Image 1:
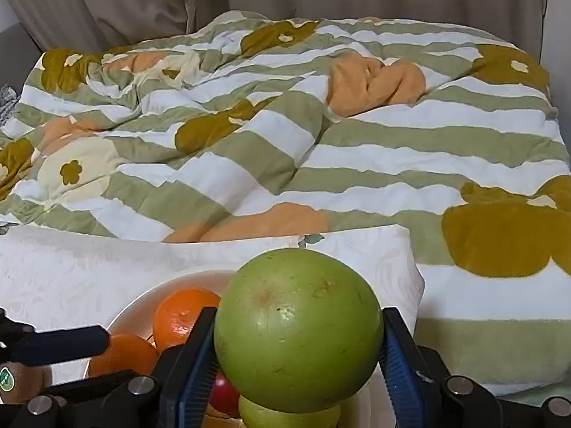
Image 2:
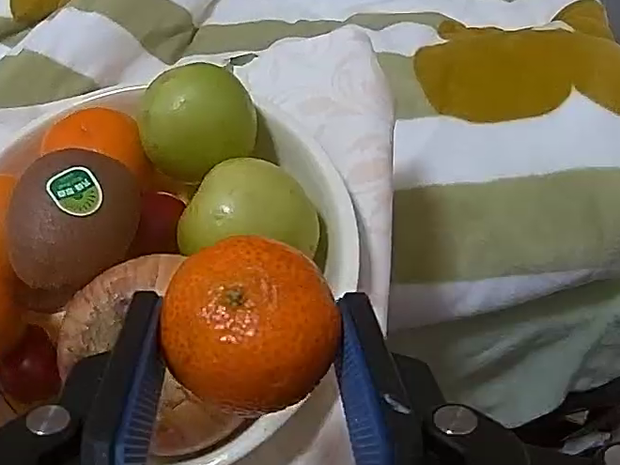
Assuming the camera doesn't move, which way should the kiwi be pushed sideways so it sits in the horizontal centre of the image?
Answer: right
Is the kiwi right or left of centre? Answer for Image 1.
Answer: left
